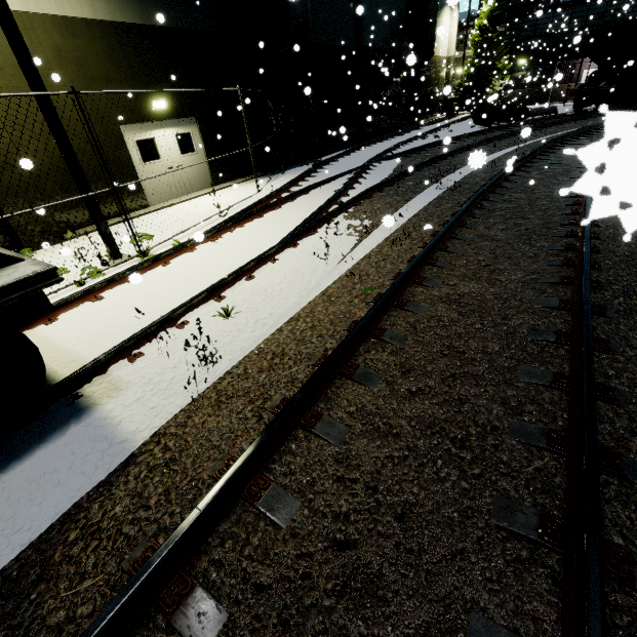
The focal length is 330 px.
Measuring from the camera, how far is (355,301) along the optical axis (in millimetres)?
4614

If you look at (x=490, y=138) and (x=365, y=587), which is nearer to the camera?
(x=365, y=587)

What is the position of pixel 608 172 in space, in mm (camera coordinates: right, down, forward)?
(357, -180, 405)

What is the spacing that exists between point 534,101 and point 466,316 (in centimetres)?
4245

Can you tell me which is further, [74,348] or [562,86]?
[562,86]

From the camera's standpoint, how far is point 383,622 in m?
1.79

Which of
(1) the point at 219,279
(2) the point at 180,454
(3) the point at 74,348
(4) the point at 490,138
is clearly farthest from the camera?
(4) the point at 490,138

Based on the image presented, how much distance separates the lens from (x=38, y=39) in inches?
319

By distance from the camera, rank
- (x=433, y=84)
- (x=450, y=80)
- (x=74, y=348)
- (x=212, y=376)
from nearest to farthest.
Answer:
(x=212, y=376)
(x=74, y=348)
(x=433, y=84)
(x=450, y=80)

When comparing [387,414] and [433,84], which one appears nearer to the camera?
[387,414]

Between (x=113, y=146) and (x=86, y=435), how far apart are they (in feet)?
34.0

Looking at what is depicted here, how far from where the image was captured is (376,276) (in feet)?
17.0

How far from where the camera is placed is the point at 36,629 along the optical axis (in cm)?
191

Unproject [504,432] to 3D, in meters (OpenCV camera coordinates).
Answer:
(1.50, 0.92, 2.67)

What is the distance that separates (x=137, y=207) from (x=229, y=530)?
1165 cm

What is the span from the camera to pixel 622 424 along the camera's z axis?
2602mm

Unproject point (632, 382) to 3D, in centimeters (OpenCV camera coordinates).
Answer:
(280, 56, 295)

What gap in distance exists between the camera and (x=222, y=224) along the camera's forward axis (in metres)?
7.73

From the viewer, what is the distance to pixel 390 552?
2056 millimetres

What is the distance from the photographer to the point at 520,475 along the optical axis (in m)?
2.36

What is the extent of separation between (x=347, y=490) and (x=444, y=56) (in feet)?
139

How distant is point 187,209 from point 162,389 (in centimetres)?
897

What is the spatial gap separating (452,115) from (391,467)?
36.5 metres
